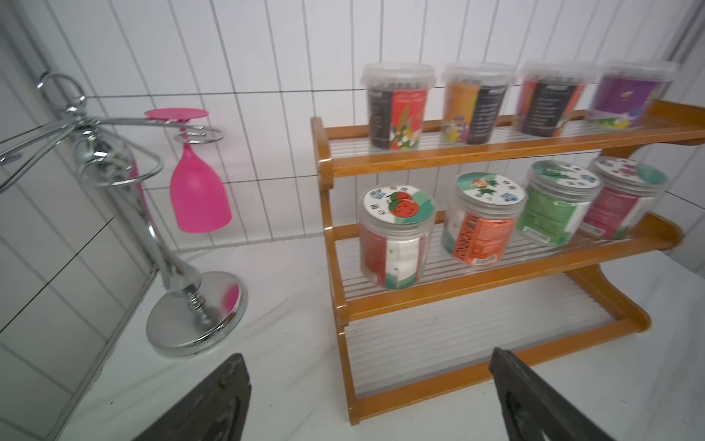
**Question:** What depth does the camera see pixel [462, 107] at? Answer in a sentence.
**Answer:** It's roughly 23.6 centimeters from the lens.

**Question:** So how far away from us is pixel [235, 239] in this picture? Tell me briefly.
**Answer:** Around 60.0 centimeters.

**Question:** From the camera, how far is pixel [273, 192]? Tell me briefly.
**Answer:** 55.9 centimeters or so.

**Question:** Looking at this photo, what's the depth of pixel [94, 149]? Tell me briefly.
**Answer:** Looks like 25.5 centimeters.

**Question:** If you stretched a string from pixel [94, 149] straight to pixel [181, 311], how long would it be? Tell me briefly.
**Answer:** About 26.7 centimeters, straight-line.

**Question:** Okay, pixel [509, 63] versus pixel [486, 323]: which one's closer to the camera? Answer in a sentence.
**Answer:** It looks like pixel [486, 323] is nearer.

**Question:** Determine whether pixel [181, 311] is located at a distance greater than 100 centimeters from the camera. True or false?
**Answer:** False.

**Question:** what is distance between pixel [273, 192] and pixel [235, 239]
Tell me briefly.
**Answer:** Close to 15.3 centimeters.

